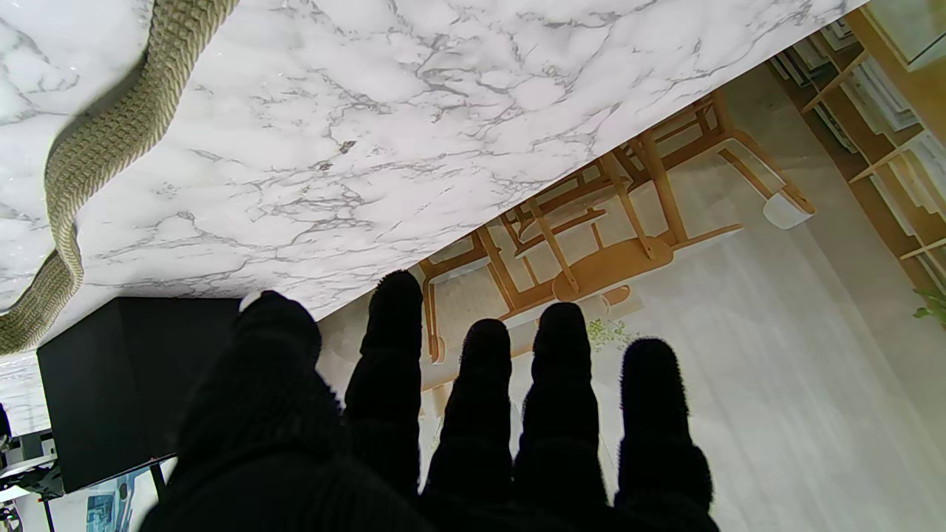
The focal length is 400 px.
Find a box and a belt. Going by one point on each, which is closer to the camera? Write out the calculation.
Box: at (126, 377), depth ≈ 35.4 cm
Belt: at (97, 148), depth ≈ 19.1 cm
Compare the depths: 19.1 < 35.4
Closer to the camera: belt
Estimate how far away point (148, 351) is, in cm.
36.9
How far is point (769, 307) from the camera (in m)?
0.53
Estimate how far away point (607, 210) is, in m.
0.62
